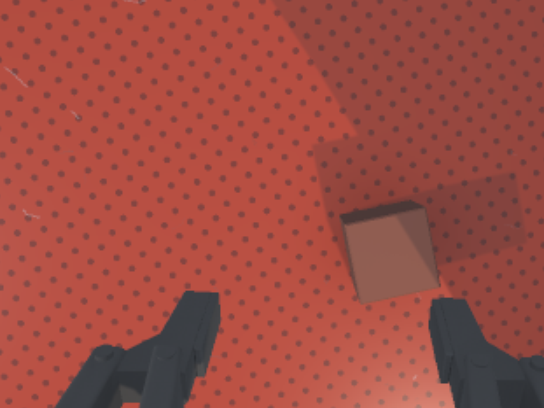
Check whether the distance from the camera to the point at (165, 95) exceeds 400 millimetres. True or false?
false
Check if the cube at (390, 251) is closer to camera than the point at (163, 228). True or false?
true
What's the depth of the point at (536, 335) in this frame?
About 288 millimetres from the camera.
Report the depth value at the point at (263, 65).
Close to 282 millimetres.
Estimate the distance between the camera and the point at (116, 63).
Close to 286 millimetres.
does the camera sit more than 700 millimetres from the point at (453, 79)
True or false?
false
